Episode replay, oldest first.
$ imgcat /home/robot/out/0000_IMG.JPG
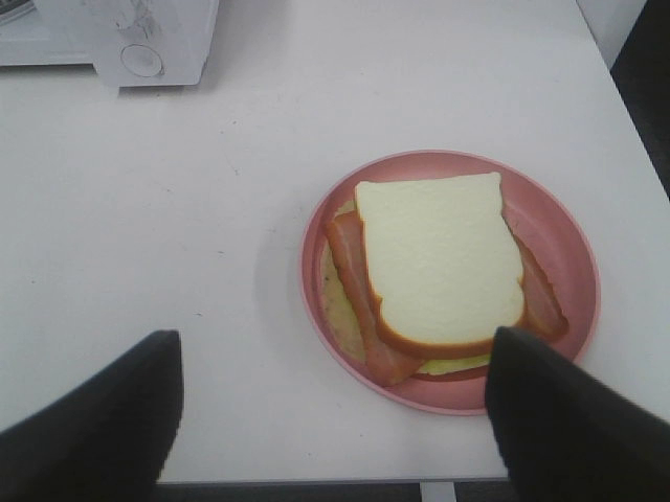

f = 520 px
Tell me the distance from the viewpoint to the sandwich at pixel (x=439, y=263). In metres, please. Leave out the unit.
0.345

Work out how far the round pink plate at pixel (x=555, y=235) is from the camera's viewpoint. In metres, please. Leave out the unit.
0.395

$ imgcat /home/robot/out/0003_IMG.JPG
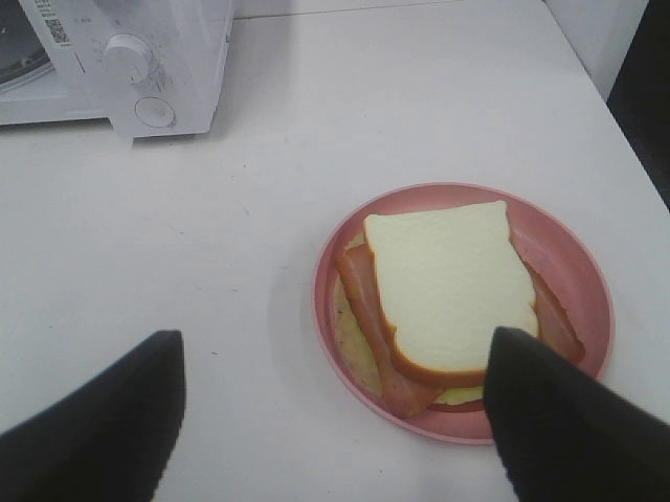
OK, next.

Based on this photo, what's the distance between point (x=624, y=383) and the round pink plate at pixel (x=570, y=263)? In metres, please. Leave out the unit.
0.090

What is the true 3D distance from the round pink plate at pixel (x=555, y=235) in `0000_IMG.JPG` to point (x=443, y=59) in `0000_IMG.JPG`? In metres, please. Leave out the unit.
0.238

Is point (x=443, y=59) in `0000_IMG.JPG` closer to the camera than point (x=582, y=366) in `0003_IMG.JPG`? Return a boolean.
false

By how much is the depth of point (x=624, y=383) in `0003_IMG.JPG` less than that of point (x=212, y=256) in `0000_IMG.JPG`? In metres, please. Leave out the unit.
0.061

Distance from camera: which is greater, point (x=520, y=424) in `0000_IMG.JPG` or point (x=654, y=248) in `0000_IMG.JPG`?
point (x=654, y=248) in `0000_IMG.JPG`

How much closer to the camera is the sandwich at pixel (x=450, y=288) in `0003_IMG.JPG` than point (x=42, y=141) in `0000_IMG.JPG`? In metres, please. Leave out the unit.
0.141

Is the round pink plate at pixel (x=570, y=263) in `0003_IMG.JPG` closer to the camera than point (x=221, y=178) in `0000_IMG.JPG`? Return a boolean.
true

